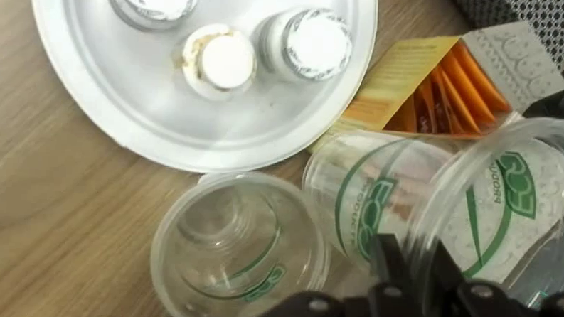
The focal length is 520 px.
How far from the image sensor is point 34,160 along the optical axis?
34.5 cm

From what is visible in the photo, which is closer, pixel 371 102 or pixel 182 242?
pixel 182 242

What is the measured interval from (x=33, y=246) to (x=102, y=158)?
0.074m

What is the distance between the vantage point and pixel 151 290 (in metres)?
0.381

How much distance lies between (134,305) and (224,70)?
201 millimetres

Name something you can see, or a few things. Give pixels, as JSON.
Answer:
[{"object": "clear cup", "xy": [469, 202]}]

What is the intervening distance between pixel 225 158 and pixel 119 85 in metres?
0.082

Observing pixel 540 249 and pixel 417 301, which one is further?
pixel 540 249

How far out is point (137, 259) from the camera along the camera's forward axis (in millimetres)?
375

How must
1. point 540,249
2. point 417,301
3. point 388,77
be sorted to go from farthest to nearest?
point 388,77 > point 540,249 > point 417,301

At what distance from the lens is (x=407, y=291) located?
0.406ft

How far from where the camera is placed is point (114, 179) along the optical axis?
36.1cm

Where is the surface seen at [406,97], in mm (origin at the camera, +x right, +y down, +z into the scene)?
(79, -39, 328)

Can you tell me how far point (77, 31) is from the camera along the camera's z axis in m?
0.326

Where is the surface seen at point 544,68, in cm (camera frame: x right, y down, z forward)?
(16.5, -5.7, 32.4)

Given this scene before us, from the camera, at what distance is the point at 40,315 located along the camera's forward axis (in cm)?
36.2

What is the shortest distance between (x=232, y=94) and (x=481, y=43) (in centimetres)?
16.0

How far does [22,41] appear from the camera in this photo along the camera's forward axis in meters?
0.333
